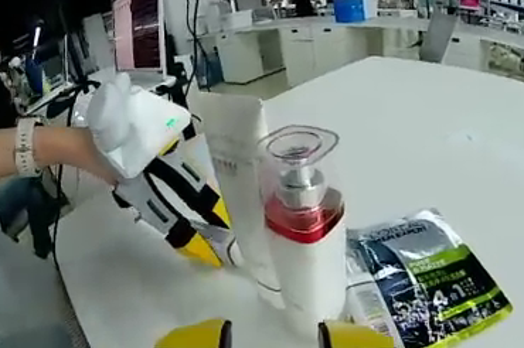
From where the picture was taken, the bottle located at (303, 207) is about 15.1cm away.
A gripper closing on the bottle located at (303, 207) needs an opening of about 4.1cm.
